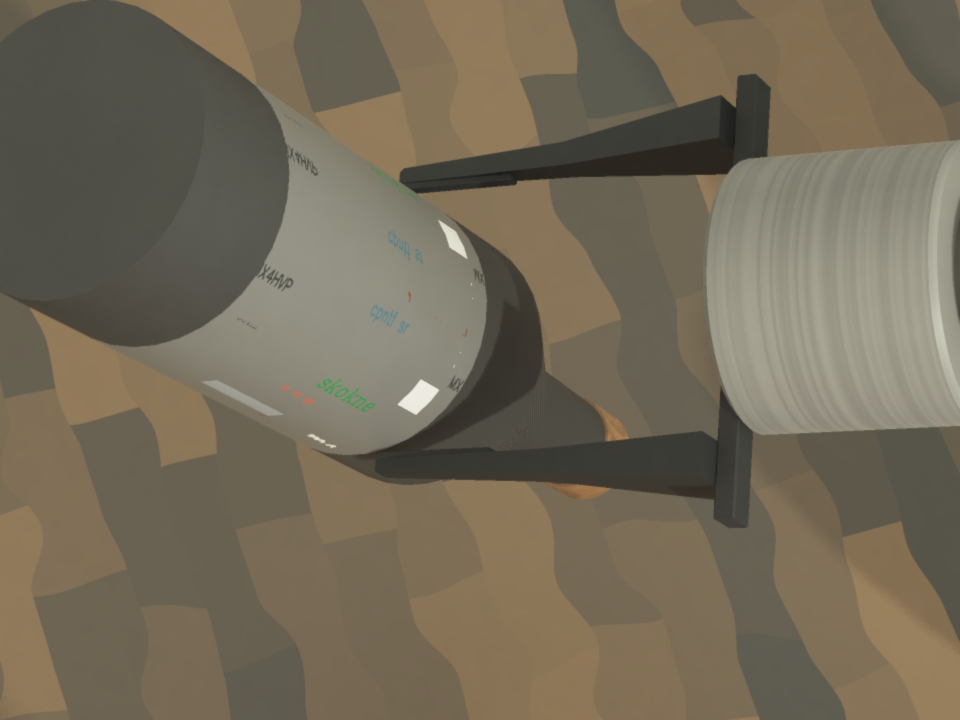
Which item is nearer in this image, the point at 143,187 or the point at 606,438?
the point at 143,187

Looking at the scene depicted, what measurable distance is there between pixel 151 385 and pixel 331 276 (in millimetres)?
355

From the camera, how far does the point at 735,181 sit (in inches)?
31.90

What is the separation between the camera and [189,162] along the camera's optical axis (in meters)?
0.737

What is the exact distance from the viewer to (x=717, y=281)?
0.797 metres

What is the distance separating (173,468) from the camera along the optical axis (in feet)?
3.677

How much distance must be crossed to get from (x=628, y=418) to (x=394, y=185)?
1.008 ft

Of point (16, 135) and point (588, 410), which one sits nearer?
point (16, 135)

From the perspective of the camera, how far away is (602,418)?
39.12 inches

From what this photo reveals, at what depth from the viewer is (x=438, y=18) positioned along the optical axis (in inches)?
48.05

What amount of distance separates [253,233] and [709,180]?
0.446m

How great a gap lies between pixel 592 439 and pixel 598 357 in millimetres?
164

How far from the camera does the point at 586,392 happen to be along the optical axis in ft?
3.727

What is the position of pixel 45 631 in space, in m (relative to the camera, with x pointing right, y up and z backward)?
(-0.150, -0.094, -1.088)

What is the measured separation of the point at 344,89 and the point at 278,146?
0.436 metres

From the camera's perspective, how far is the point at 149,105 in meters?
0.747

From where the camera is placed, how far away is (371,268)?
809 millimetres

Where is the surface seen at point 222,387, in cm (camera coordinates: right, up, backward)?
(-6.6, -0.7, -81.2)

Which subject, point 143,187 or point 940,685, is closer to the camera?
point 143,187

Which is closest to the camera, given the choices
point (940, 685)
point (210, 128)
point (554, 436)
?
point (210, 128)

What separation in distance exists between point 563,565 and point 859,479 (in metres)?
0.111

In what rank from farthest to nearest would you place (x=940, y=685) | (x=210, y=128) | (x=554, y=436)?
(x=940, y=685) > (x=554, y=436) > (x=210, y=128)

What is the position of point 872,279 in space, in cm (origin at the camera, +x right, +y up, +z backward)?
(9.7, 2.0, -77.9)
